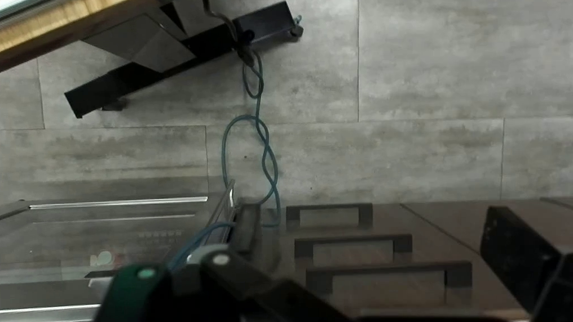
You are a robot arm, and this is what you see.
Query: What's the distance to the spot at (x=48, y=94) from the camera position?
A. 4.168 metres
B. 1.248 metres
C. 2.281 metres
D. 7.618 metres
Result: B.
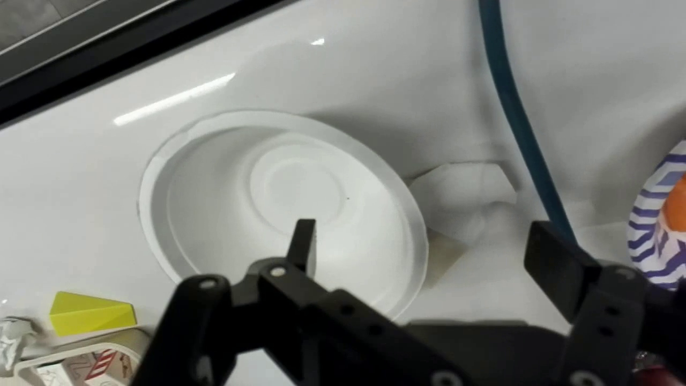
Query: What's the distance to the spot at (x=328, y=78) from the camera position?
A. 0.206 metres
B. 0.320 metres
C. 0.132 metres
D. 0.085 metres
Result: A.
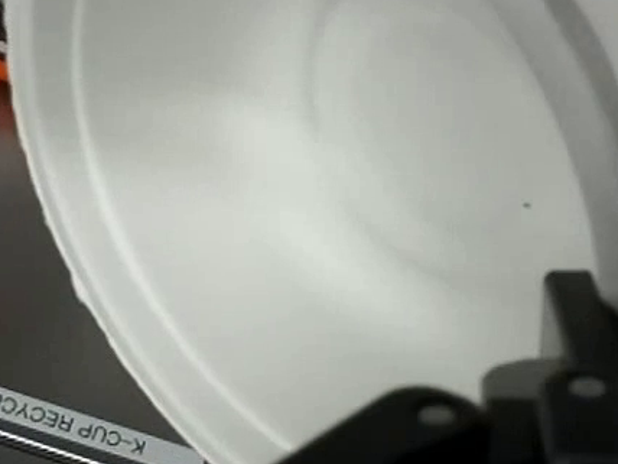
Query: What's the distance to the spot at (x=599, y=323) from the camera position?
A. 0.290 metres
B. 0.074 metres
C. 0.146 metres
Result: C.
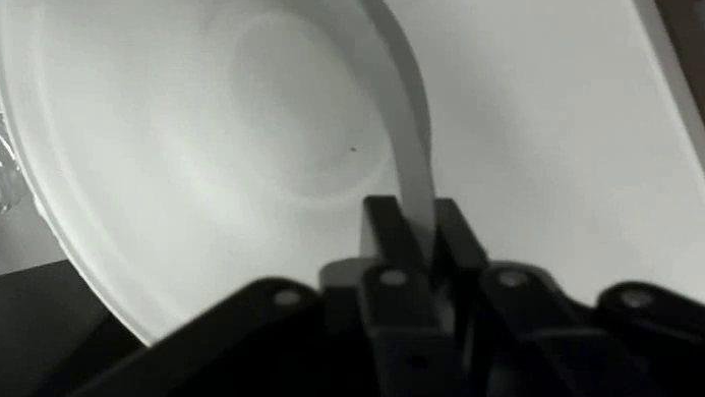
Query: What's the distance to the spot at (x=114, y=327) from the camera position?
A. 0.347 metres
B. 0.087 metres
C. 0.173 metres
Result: A.
